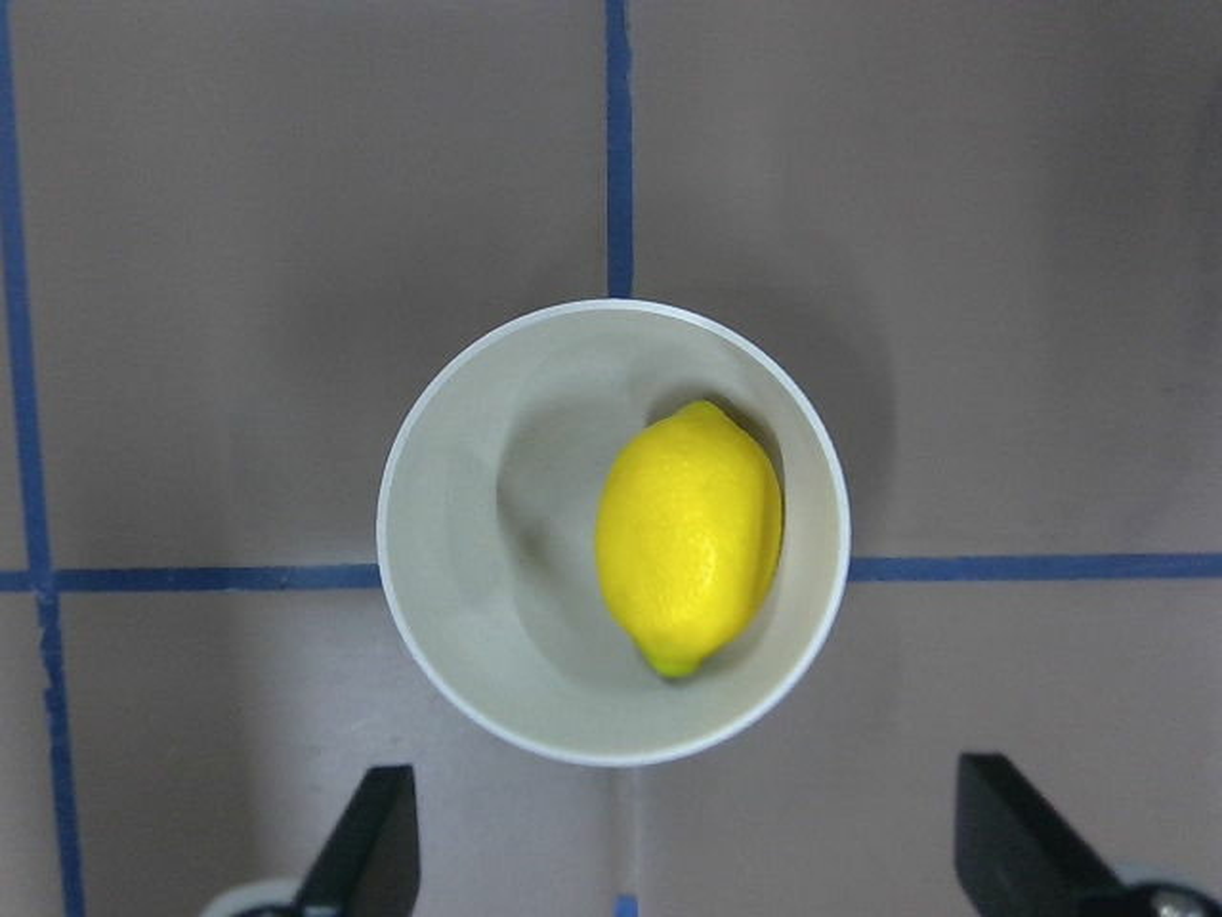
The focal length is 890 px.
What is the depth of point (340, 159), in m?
0.351
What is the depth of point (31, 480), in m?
0.370
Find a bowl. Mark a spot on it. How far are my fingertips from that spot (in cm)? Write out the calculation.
Where the fingertips would meet: at (680, 778), depth ≈ 16.0 cm
Bowl: at (506, 447), depth ≈ 34.2 cm
Ahead = object depth − fingertip depth = 34.2 − 16.0 = 18.2 cm
Right of the fingertips ≈ -5.3 cm
Down from the fingertips ≈ -6.2 cm
Total distance = √(ahead² + right² + down²) = √(18.2² + (-5.3)² + (-6.2)²) = 19.9 cm
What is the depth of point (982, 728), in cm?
35.8
